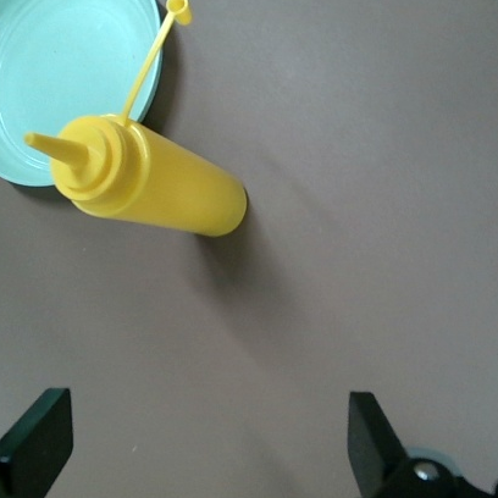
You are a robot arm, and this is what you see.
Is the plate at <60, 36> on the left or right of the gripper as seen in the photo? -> left
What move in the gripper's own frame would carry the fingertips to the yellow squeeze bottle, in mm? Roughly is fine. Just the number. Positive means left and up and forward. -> [+42, +80, +43]
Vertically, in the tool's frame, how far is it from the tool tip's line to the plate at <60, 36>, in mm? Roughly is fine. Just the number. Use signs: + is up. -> +195
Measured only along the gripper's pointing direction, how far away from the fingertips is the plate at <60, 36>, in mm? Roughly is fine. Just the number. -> 257
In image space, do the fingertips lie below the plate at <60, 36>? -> yes
